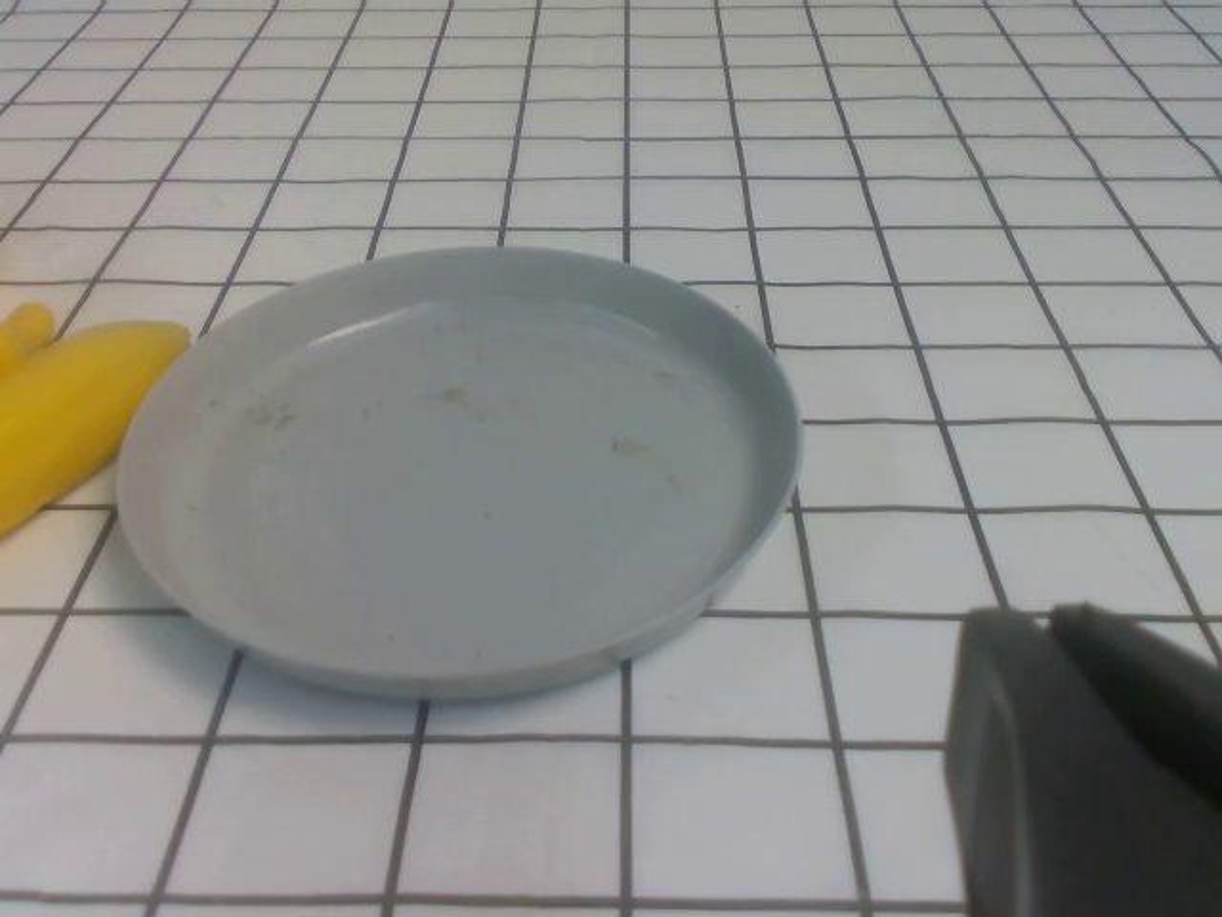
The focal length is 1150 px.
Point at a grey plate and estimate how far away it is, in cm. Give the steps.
Pixel: (461, 461)
Opposite edges: (117, 474), (797, 474)
Apparent size = 797 − 117 = 680 px
Real size ≈ 19.2 cm
Distance = focal length × real size ÷ apparent size = 1150 × 19.2 ÷ 680 = 32.5 cm
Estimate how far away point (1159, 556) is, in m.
0.33
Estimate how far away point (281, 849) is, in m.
0.26
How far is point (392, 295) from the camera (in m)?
0.41
